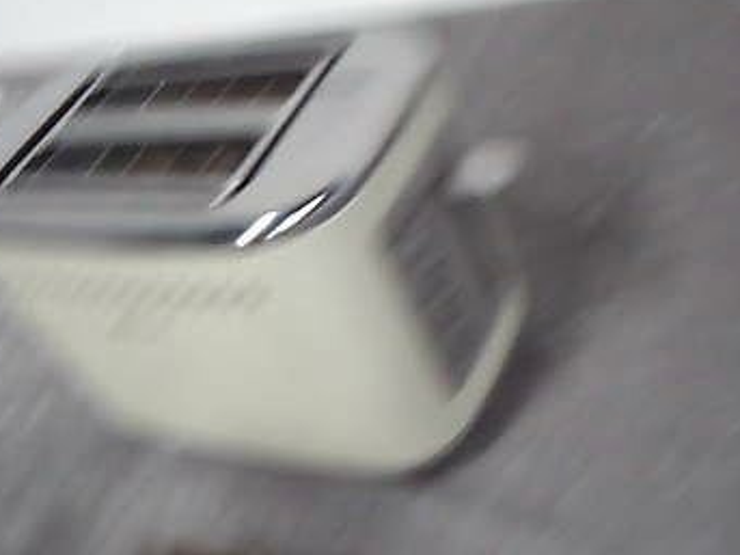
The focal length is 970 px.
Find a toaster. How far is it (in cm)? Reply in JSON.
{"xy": [244, 236], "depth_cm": 37.3}
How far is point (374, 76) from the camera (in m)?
0.406
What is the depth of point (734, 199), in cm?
54.6
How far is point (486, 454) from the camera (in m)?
0.490
